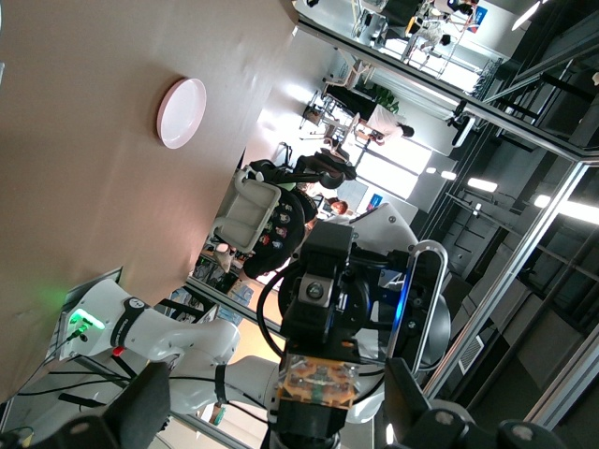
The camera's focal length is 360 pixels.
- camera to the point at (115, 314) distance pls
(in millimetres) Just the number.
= 896
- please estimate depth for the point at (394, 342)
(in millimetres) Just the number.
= 296
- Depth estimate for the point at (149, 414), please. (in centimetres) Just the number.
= 12.9
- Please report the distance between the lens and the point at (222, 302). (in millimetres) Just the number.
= 1651
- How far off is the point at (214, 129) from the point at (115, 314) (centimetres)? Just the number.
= 62.5
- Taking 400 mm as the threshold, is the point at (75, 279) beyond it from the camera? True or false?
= true
